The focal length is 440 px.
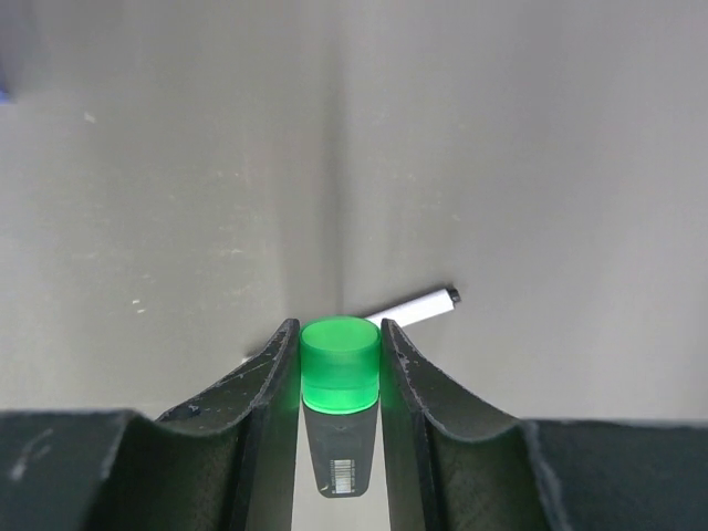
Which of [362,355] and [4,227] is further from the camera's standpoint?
[4,227]

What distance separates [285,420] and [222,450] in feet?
0.156

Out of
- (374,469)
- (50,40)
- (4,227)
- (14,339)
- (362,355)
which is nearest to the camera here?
(362,355)

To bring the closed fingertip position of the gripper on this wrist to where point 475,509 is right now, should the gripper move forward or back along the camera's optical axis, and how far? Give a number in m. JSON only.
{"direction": "back", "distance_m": 0.100}

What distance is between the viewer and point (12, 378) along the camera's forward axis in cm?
21.9

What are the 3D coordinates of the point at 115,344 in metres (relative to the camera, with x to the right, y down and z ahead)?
(-0.119, 0.038, 0.215)

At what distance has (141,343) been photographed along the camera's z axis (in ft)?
0.708

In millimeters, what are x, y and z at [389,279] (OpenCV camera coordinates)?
(17, 5, 210)

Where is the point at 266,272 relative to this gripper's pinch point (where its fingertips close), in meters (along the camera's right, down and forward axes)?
(-0.038, -0.019, 0.057)

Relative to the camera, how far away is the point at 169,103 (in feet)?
0.580

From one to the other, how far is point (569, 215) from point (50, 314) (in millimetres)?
253

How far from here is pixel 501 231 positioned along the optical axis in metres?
0.204

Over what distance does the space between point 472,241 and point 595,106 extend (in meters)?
0.078

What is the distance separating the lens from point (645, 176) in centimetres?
19.8

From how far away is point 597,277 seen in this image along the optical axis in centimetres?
21.5

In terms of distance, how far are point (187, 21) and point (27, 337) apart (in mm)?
168

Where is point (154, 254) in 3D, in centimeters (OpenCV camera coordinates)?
(-9.2, -0.7, 20.0)

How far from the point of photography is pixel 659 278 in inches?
8.56

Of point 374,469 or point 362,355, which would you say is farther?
point 374,469

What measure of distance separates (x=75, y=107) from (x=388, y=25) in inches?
5.17

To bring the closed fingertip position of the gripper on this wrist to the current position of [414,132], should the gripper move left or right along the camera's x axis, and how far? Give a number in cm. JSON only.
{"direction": "right", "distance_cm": 3.0}

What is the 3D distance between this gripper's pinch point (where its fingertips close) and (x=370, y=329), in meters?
0.012

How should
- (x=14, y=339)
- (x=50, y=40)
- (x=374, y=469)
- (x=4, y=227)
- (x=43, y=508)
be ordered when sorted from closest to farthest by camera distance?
(x=43, y=508) < (x=50, y=40) < (x=4, y=227) < (x=14, y=339) < (x=374, y=469)

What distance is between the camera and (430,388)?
0.288 ft

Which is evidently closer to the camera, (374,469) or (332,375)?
(332,375)

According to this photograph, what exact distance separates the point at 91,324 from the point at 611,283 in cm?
26.0

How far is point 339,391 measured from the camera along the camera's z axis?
0.446ft
